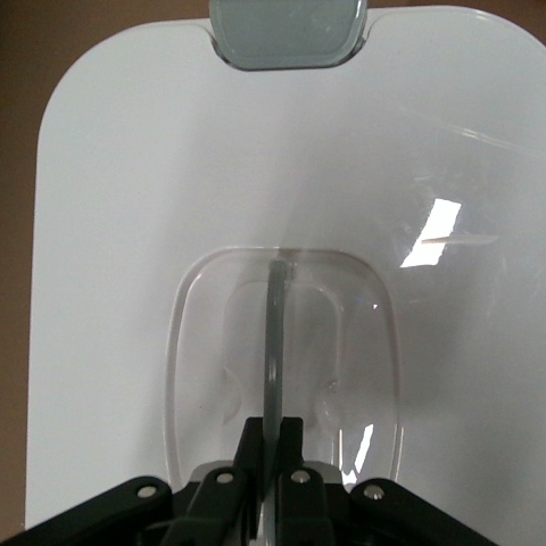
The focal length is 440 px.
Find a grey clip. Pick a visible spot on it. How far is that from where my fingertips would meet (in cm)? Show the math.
Where the fingertips would meet: at (272, 444), depth ≈ 16.4 cm
Grey clip: at (263, 34), depth ≈ 17.0 cm
Ahead = object depth - fingertip depth = 17.0 - 16.4 = 0.6 cm
Right of the fingertips ≈ -0.4 cm
Down from the fingertips ≈ -15.7 cm
Straight-line distance = sqrt(ahead^2 + right^2 + down^2) = sqrt(0.6^2 + (-0.4)^2 + (-15.7)^2) = 15.7 cm
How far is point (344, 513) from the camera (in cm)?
10.9
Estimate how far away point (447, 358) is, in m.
0.171
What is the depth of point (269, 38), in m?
0.170
